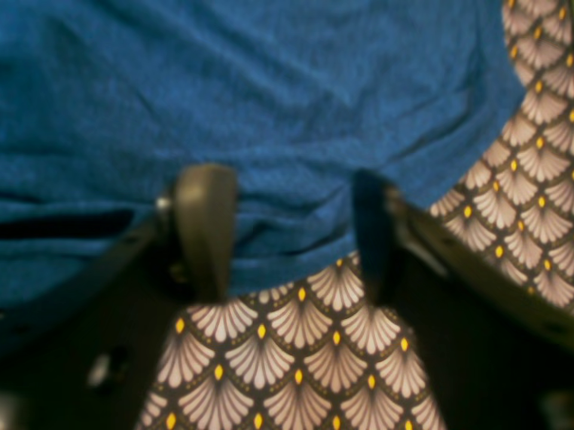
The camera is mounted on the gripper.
The camera sees the tablecloth @ [298, 347] at a depth of 6.4 inches.
The distance from the camera to point [298, 108] comes out to 7.0 inches.
From the lens, point [427, 208] is about 7.3 inches away.
Seen from the camera, point [545, 288] lies at a depth of 7.5 inches.
Measured from the camera, point [307, 119] is 7.0 inches away.
The tablecloth @ [298, 347] and point [375, 144] sit about 4.6 inches from each other.
Measured from the camera, point [445, 188] is 7.4 inches away.
